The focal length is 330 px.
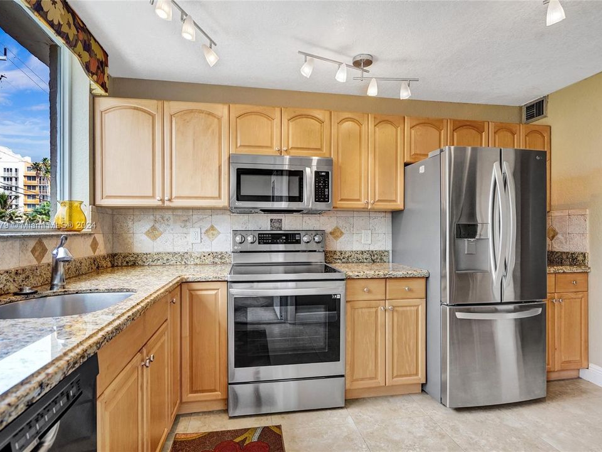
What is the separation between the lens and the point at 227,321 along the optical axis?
2128mm

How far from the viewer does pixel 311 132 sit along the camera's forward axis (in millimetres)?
2553

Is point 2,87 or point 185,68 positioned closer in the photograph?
point 2,87

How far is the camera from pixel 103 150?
230 centimetres

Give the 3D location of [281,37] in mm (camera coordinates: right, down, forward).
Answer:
(-123, -1168, 2049)

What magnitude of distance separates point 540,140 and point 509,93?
0.50 metres

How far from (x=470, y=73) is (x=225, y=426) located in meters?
3.02

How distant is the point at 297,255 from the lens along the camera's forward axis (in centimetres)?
274

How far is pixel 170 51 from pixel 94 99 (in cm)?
64

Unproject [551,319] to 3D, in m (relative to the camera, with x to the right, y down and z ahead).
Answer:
(1.97, 0.73, 2.60)

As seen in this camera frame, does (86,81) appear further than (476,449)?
Yes

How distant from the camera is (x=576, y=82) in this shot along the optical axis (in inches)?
107

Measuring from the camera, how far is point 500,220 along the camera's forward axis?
219cm

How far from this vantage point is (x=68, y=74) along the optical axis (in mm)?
2171

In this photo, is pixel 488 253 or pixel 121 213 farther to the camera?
pixel 121 213

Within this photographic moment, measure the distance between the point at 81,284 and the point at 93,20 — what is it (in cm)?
149

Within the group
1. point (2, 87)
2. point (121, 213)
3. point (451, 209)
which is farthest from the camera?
point (121, 213)

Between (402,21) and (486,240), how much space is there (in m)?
1.45

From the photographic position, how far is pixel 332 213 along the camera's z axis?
289 cm

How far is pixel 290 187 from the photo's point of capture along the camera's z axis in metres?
2.44

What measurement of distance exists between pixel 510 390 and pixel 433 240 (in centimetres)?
113

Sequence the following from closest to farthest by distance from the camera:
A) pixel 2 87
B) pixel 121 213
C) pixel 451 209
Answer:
pixel 2 87, pixel 451 209, pixel 121 213

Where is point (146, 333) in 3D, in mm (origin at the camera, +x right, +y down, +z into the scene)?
(-675, 467, 1440)
